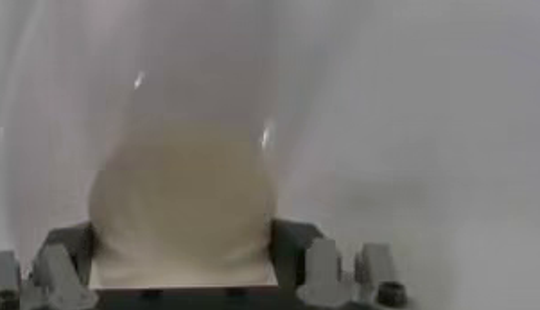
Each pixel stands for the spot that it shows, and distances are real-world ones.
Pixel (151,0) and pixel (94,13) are 0.024 m apart.
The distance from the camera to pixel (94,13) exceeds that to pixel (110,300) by 0.069 m.
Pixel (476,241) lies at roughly 0.286 m from the camera.
